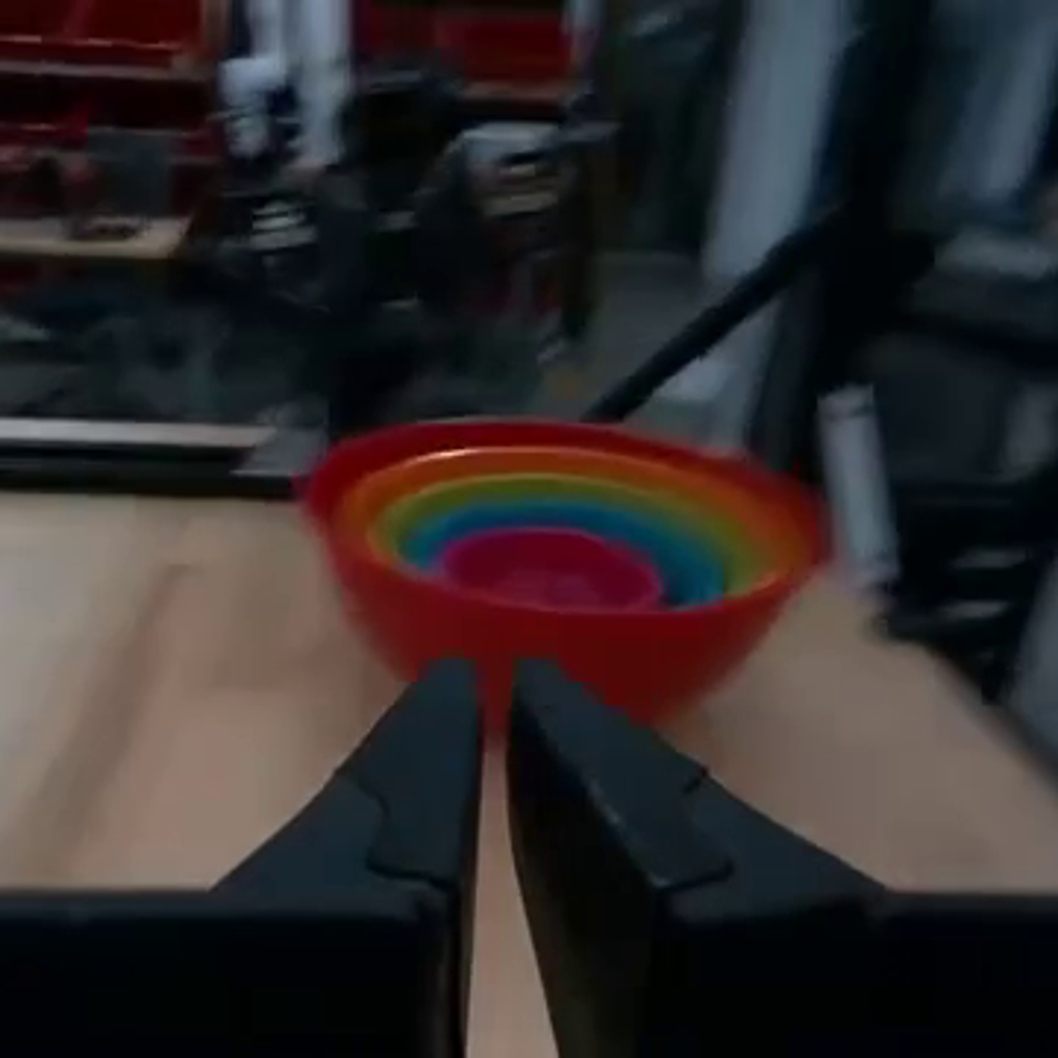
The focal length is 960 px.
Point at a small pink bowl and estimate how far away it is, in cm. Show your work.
Location: (545, 568)
Edge pixels: (442, 557), (659, 579)
Apparent size = √((659 − 442)² + (579 − 557)²) = 218 px
Actual size ≈ 11.8 cm
Distance from the camera = focal length × actual size / apparent size = 960 × 11.8 / 218 = 52.0 cm
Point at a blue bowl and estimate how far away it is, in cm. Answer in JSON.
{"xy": [695, 574], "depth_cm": 50.8}
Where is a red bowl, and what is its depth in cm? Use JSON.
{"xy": [648, 659], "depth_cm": 38.7}
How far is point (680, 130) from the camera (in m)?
4.471
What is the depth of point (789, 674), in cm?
54.6
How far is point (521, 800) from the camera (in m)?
0.097
